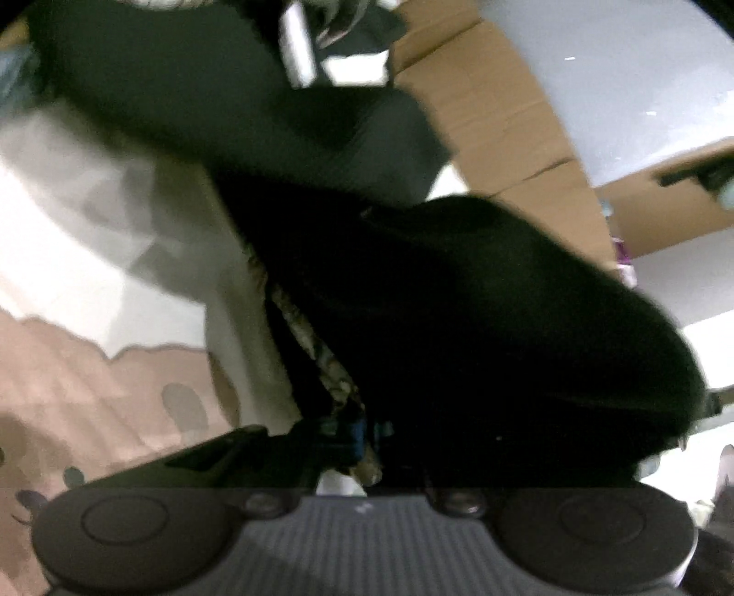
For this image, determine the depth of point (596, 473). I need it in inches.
2.5 in or so.
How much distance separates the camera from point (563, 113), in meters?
Somewhere near 0.451 m.
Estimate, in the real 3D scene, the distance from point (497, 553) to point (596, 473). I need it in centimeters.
Somewhere around 3.6 cm.
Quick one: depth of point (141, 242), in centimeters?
15.9 cm or so.
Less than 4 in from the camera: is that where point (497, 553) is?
Yes
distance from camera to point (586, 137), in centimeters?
It's 46.2 cm away.
